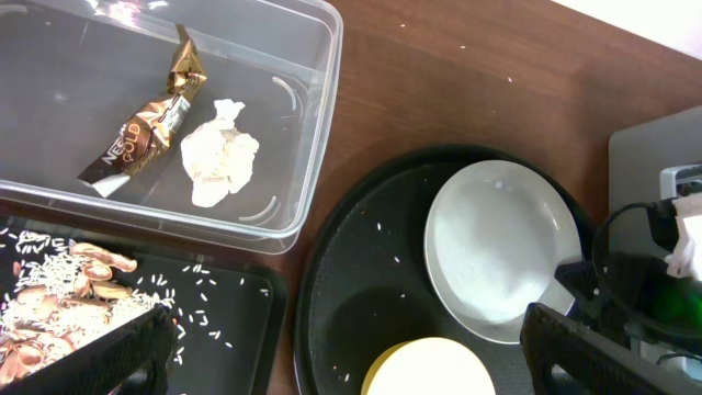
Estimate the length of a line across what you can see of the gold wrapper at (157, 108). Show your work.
Physical size ~ 14.1 cm
Edge pixels: (102, 194), (197, 49)
Size in the image = sqrt((197 - 102)**2 + (194 - 49)**2) = 173 px
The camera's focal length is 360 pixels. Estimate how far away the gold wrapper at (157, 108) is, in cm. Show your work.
Depth = focal length * physical size / size in the image = 360 * 14.1 / 173 = 29.3 cm
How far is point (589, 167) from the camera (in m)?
0.451
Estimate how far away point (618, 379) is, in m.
0.063
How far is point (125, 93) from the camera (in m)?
0.322
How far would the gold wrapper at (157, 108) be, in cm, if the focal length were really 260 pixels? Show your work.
Depth = focal length * physical size / size in the image = 260 * 14.1 / 173 = 21.2 cm
